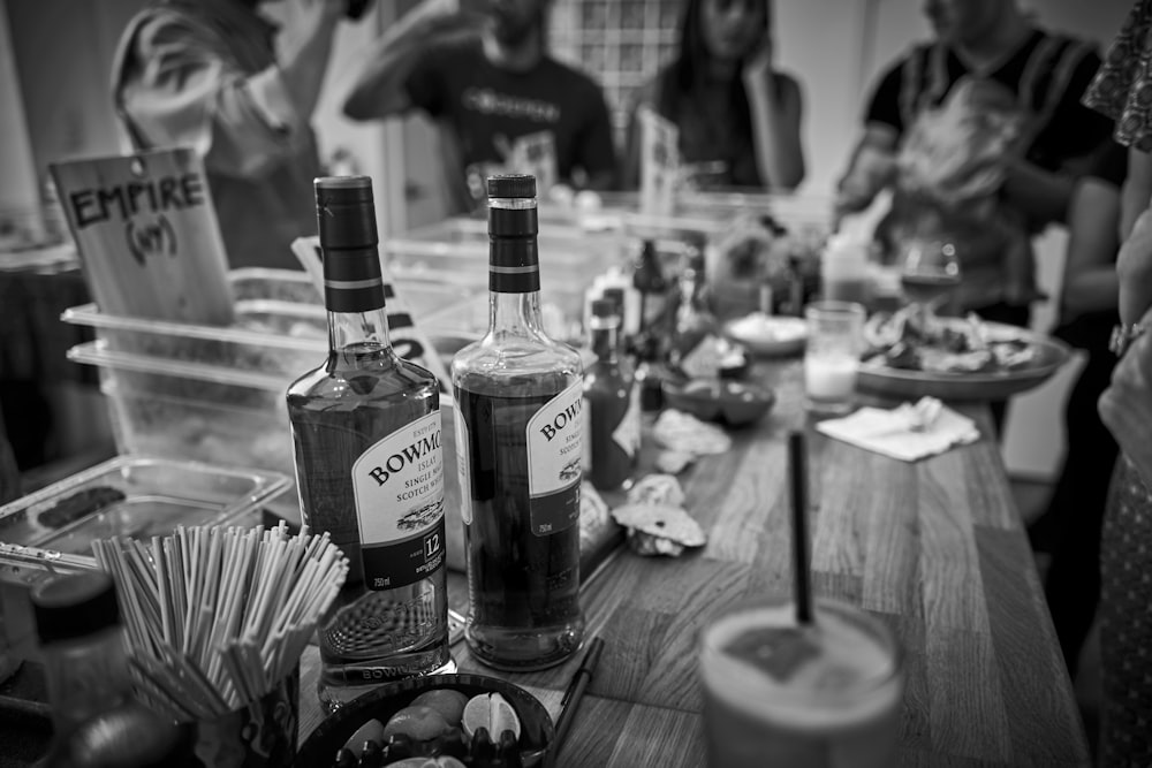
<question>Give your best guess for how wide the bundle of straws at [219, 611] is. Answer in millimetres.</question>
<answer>125 millimetres.</answer>
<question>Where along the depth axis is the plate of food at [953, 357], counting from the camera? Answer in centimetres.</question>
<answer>131.0 centimetres.</answer>
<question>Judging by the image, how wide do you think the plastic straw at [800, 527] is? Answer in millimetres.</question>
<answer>7 millimetres.</answer>
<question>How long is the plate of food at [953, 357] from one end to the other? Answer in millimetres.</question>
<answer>238 millimetres.</answer>
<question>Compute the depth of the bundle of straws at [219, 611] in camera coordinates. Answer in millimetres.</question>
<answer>596 millimetres.</answer>
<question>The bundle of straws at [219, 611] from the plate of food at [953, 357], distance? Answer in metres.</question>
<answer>0.973 metres.</answer>
